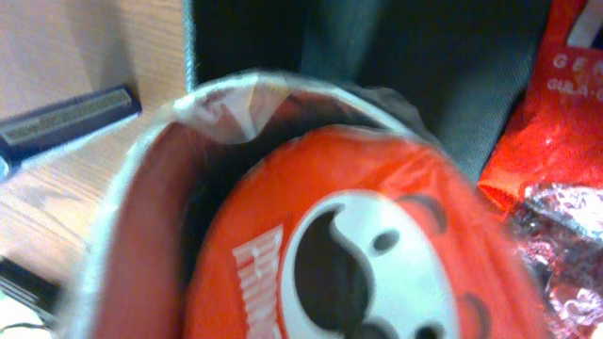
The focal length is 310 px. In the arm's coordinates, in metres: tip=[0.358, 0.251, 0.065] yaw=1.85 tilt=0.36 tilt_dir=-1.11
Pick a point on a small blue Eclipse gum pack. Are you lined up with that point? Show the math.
Small blue Eclipse gum pack: at (49, 131)
Going straight down, the gripper lands at: (350, 172)
Offset right in the image ≈ -0.141 m
Offset up in the image ≈ 0.021 m
Image right, in the arm's axes = (cos(yaw), sin(yaw)) = (cos(1.85), sin(1.85)) = (-0.276, 0.961)
Image up, in the arm's axes = (-sin(yaw), cos(yaw)) = (-0.961, -0.276)
Move = offset right × image right + offset up × image up = -0.141 × (-0.276, 0.961) + 0.021 × (-0.961, -0.276) = (0.019, -0.141) m
Target = tip + move = (0.358, 0.251) + (0.019, -0.141) = (0.377, 0.110) m
Length of the move = √(0.019² + (-0.141)²) = 0.142 m
Lined up (within 0.02 m)? 0.142 ≥ 0.02, so no
